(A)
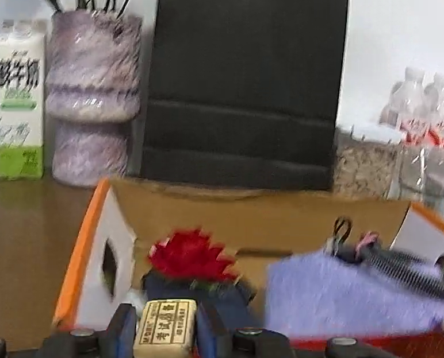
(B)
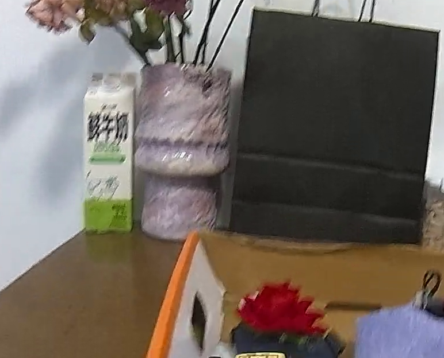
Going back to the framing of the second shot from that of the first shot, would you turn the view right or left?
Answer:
Left.
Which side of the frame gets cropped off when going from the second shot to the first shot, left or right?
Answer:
Left.
